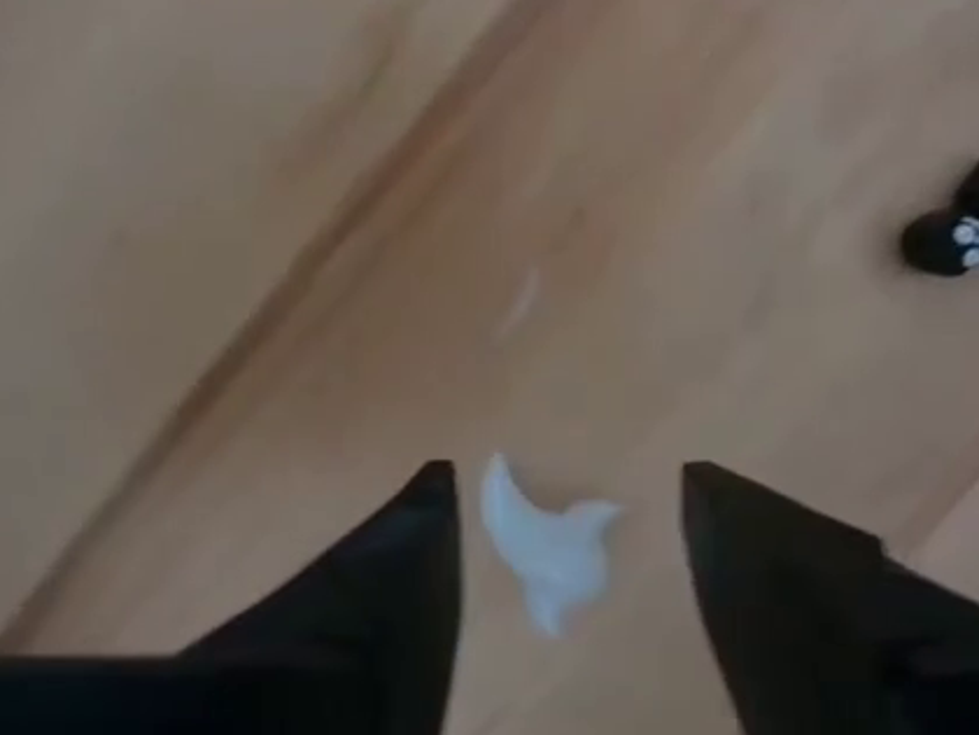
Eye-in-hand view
<question>Work out whether, in its camera frame, the gripper shifts up or down to point straight at the white ghost seen at (546, 542).</question>
<answer>Down.</answer>
<question>Exercise: find the lateral displacement from the fingertips to the white ghost seen at (546, 542).</question>
<answer>Left: 0.5 cm.</answer>
<question>If the end effector travels 7.9 cm straight along where it's pointed, does it stop short of the white ghost seen at (546, 542)? Yes or no?</question>
<answer>No.</answer>
